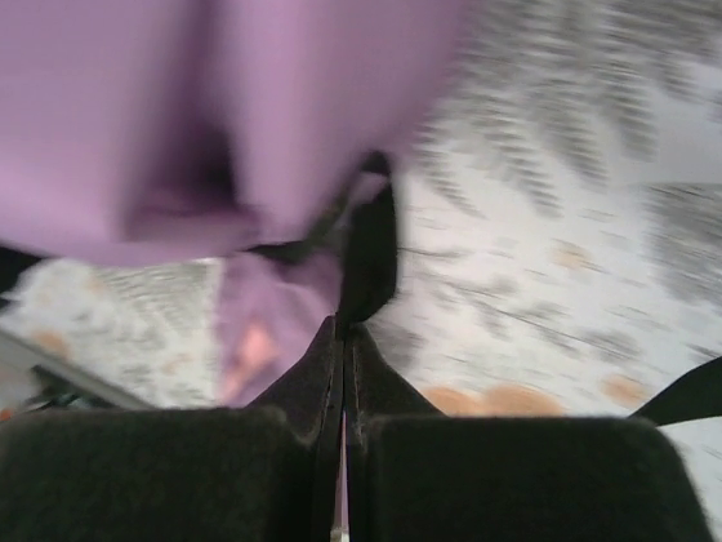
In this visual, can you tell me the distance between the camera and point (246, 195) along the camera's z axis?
197 millimetres

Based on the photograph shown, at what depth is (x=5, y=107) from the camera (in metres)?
0.130

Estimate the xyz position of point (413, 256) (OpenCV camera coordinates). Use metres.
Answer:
(0.024, -0.007, 0.239)

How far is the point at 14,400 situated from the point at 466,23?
2.810 ft

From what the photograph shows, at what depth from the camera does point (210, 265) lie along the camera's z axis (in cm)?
32.3

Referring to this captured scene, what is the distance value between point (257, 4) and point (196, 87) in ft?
0.117

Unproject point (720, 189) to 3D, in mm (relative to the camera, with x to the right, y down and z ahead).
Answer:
(116, -26, 163)

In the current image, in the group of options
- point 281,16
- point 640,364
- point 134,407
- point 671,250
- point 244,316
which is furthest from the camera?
point 134,407

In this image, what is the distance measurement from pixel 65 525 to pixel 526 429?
1.15 inches

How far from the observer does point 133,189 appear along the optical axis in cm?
15.7

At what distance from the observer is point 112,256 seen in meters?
0.169

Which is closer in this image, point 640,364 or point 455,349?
point 640,364

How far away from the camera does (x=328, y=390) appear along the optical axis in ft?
0.296

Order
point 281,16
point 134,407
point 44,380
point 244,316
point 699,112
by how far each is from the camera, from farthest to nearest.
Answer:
point 44,380 → point 134,407 → point 244,316 → point 699,112 → point 281,16

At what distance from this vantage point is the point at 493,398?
0.848ft

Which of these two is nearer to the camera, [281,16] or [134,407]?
[281,16]

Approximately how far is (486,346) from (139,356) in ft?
1.090

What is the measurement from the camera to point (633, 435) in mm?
34

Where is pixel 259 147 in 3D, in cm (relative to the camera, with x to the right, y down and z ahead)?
(-3.4, -4.1, 16.8)

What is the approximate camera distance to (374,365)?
0.103 metres

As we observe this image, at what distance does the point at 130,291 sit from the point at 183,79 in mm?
293

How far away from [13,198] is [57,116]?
3.0 centimetres

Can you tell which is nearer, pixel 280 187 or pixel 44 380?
pixel 280 187
